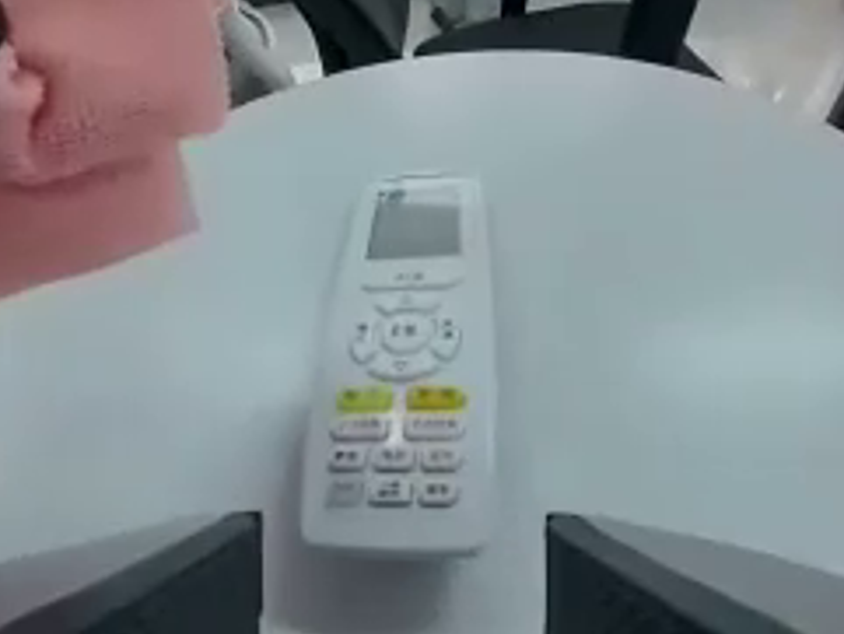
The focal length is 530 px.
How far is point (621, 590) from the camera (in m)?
0.076
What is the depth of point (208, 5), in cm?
10.3
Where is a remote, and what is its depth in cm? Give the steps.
Position in the image: (404, 369)
Edges: (320, 366), (492, 366)
Size in pixels = 492 - 320 = 172 px
Actual size ≈ 5.1 cm
Depth = focal length * actual size / size in pixels = 530 * 5.1 / 172 = 15.7 cm
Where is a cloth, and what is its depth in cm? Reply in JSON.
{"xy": [36, 96], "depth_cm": 9.1}
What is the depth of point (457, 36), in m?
0.897
